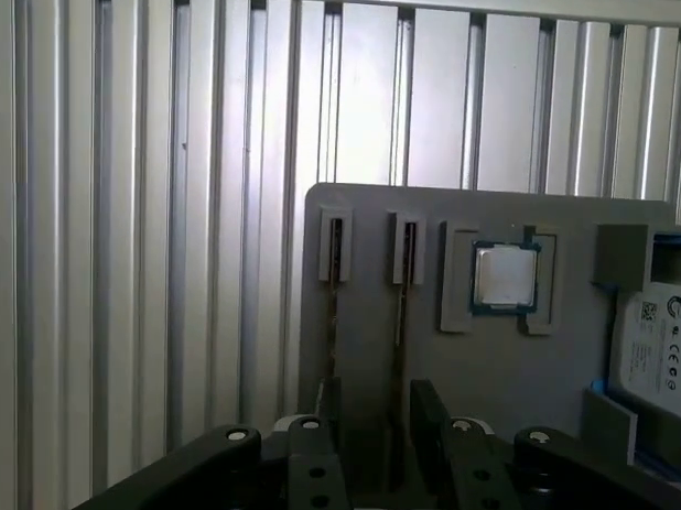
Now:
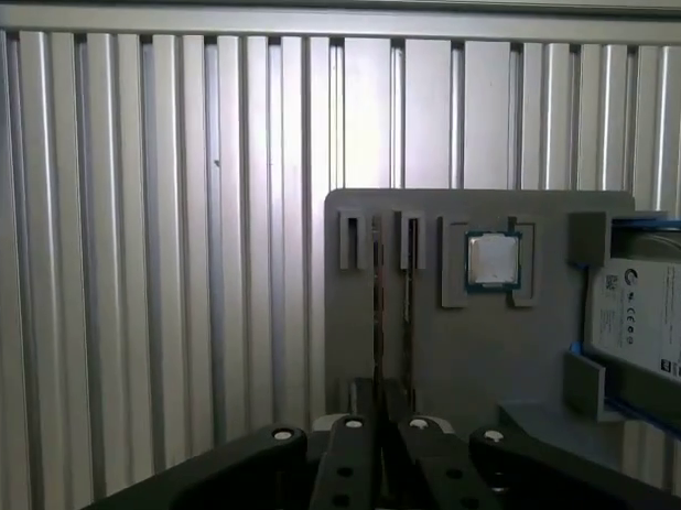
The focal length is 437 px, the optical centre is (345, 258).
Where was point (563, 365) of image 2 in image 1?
[582, 406]
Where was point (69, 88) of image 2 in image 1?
[10, 45]
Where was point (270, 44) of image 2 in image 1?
[253, 7]
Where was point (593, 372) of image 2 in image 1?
[622, 419]
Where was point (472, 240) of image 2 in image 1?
[481, 252]
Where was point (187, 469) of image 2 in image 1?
on the gripper
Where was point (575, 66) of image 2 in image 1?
[616, 51]
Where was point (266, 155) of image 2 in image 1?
[241, 138]
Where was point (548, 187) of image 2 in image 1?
[575, 194]
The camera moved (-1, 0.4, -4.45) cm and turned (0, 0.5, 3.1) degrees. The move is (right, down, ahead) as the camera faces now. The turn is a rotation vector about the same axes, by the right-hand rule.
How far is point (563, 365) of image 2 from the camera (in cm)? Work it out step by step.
Same point in image 1: (582, 406)
Lens distortion: small
Corrected for the turn = (582, 406) rotated by (0, -0.5, -3.1) degrees = (585, 392)
Disparity in y = 392 − 365 = 27 px
Pixels from centre = 392 − 258 = 134 px
Depth = (focal length × move down − pixels from centre × move ahead) ÷ disparity = (437 × 0.4 − 134 × (-4.45)) ÷ 27 = (174.8 − (-596.3)) ÷ 27 = 771.1 ÷ 27 = 28.6 cm
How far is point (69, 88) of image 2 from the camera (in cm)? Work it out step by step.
Same point in image 1: (10, 45)
Lens distortion: small
Corrected for the turn = (10, 45) rotated by (0, -0.5, -3.1) degrees = (-7, 62)
Disparity in x = -7 − 69 = -76 px
Pixels from centre = -7 − 345 = -352 px
Depth = (focal length × move right − pixels from centre × move ahead) ÷ disparity = (437 × (-1) − (-352) × (-4.45)) ÷ (-76) = (-437 − 1566.4) ÷ (-76) = -2003.4 ÷ (-76) = 26.4 cm
